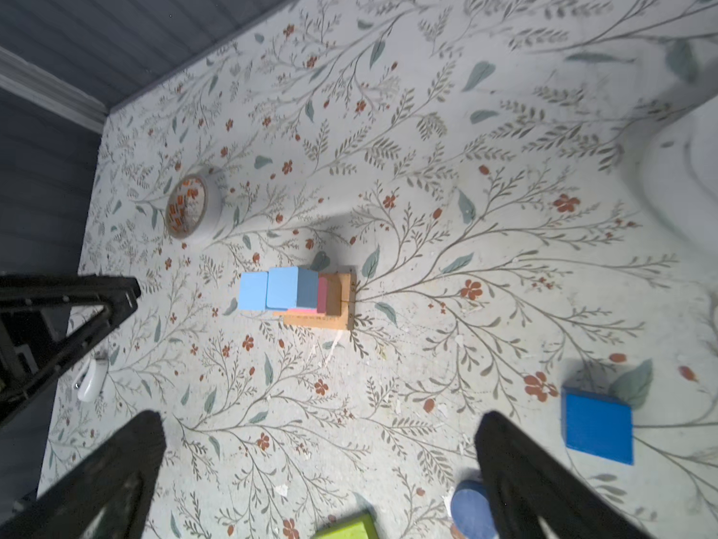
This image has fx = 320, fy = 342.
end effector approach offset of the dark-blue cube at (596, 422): 0.060m.
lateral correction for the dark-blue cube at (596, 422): Right.
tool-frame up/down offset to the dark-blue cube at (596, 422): 0.083m down.
